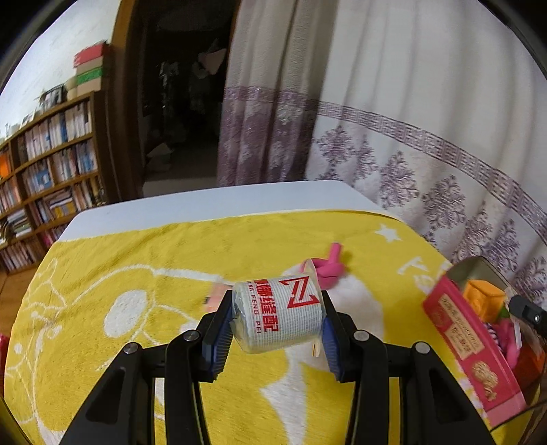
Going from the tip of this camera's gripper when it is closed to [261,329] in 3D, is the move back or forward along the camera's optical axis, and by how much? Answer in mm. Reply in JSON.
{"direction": "back", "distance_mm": 46}

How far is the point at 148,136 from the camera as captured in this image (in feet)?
8.218

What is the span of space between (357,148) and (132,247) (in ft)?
2.071

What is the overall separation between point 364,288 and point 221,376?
20.3 cm

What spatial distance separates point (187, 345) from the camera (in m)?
0.069

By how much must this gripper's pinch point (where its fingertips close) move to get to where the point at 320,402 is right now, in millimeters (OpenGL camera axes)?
(38, -104, -9)

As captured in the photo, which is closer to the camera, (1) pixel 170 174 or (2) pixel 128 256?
(2) pixel 128 256

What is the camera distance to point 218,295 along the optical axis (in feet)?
0.740

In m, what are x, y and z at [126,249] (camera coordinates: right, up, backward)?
(-0.240, -0.012, -0.274)

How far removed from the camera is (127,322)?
0.179 metres

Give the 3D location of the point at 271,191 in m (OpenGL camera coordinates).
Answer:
(-0.012, 0.118, -0.491)

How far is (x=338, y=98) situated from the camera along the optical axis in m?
0.517

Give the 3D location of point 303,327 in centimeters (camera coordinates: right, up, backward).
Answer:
(1.2, -3.9, -8.9)

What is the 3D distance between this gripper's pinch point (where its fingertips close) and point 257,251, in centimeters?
17.5

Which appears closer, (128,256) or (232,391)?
(232,391)

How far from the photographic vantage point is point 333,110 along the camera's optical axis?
1.797 feet

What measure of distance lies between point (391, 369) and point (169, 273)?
264mm

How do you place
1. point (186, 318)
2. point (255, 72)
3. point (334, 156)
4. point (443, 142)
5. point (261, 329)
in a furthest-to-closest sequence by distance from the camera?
point (334, 156) → point (255, 72) → point (443, 142) → point (186, 318) → point (261, 329)

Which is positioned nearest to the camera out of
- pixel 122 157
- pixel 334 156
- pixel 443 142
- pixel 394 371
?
pixel 394 371

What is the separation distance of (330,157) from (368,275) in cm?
50.1

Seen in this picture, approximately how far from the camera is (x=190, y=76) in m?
2.511

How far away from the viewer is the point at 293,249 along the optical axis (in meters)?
0.313

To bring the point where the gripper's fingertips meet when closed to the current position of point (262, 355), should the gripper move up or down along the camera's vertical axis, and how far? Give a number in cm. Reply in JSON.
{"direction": "down", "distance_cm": 7.3}

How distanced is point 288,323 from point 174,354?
0.050 m

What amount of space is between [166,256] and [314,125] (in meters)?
0.625

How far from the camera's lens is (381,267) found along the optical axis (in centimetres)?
29.1

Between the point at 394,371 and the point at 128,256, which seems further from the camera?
the point at 128,256
